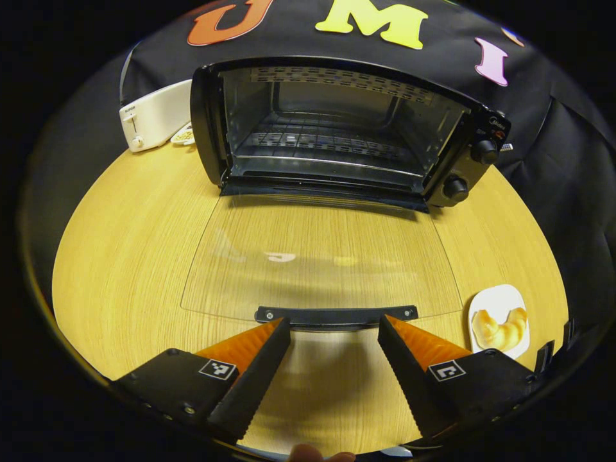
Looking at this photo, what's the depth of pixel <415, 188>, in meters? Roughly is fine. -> 0.22 m
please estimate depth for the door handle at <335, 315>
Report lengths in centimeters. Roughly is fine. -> 15 cm
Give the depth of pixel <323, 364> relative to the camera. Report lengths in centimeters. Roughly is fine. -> 13 cm
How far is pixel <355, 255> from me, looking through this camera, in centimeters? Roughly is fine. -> 20 cm
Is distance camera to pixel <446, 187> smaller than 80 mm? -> no
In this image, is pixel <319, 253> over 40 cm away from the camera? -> no
